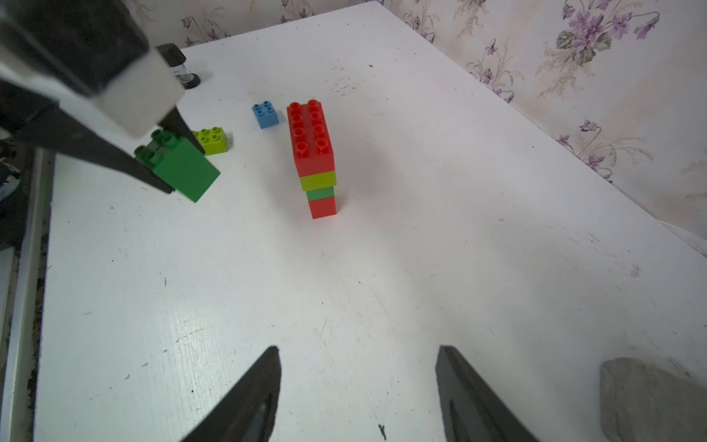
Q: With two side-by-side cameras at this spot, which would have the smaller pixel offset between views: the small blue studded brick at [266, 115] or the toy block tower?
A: The small blue studded brick
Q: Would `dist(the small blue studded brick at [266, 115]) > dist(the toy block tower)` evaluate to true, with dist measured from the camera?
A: Yes
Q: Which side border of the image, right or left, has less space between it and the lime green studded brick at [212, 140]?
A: Left
